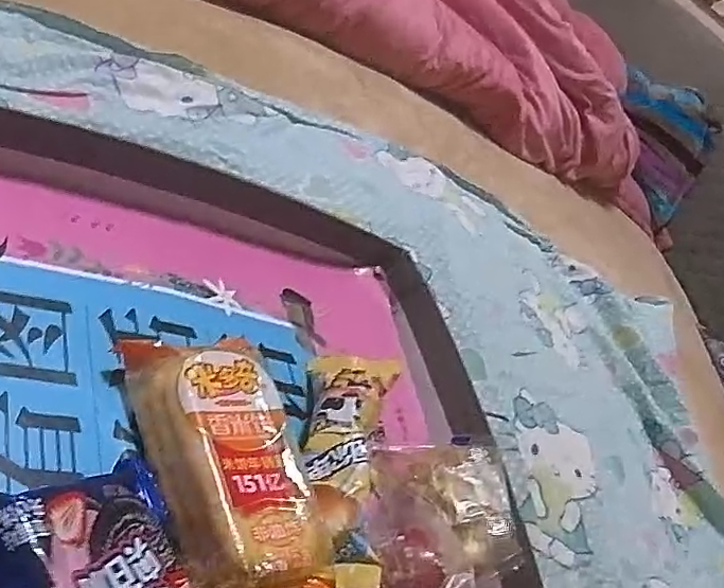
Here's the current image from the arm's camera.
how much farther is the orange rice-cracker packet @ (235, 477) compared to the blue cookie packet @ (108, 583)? 53 mm
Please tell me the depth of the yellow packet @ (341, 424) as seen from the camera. 235 mm
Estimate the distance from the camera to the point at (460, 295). 430 mm
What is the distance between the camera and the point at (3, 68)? 298 mm
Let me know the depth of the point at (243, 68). 471 mm
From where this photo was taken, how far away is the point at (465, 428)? 307 mm
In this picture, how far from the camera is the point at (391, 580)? 193 mm
